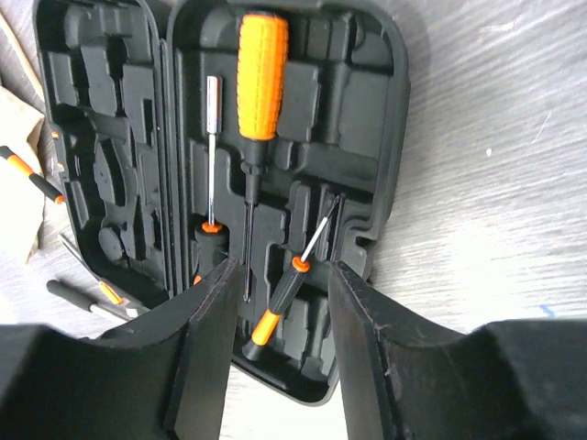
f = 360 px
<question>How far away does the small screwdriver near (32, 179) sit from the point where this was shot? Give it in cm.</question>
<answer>39.9 centimeters, roughly.</answer>
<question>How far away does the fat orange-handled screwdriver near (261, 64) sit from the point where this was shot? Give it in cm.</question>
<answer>18.3 centimeters, roughly.</answer>
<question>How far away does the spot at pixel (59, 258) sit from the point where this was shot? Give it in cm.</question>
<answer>47.8 centimeters, roughly.</answer>
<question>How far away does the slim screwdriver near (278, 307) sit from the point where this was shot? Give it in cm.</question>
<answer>23.2 centimeters, roughly.</answer>
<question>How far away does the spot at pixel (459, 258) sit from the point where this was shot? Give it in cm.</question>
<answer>19.4 centimeters, roughly.</answer>
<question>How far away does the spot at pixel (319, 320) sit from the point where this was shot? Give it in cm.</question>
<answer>23.0 centimeters, roughly.</answer>
